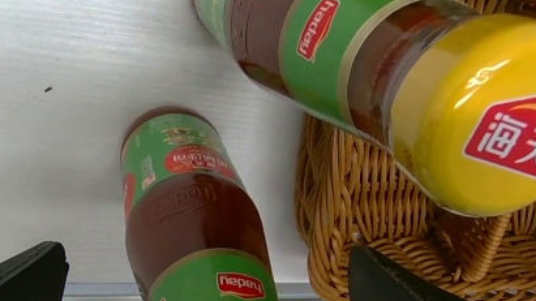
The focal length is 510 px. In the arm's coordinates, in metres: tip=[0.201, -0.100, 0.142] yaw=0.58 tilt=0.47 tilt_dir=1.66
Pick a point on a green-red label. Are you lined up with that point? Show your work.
Green-red label: pixel (215, 295)
Going straight down, the gripper lands at: (196, 236)
Error right in the image ≈ 0.001 m
Error up in the image ≈ -0.006 m
Image right, in the arm's axes = (cos(yaw), sin(yaw)) = (cos(0.58), sin(0.58)) = (0.836, 0.548)
Image up, in the arm's axes = (-sin(yaw), cos(yaw)) = (-0.548, 0.836)
Move = error right · image right + error up · image up = 0.001 · (0.836, 0.548) + (-0.006) · (-0.548, 0.836) = (0.004, -0.004) m
New position = tip + move = (0.201, -0.100) + (0.004, -0.004) = (0.205, -0.104) m
Length of the move = √(0.004² + (-0.004)²) = 0.006 m
Lined up (within 0.02 m)? 0.006 < 0.02, so yes
